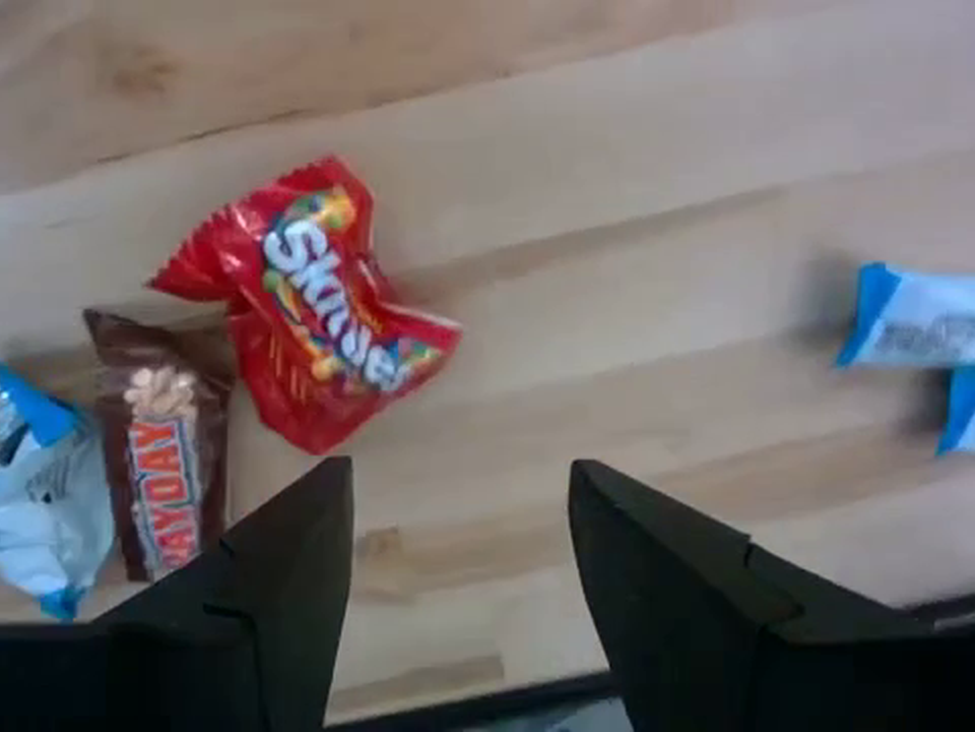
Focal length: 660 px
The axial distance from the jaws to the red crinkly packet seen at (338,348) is 6.6 centimeters.
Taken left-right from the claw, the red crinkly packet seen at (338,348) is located 2.7 centimeters to the left.
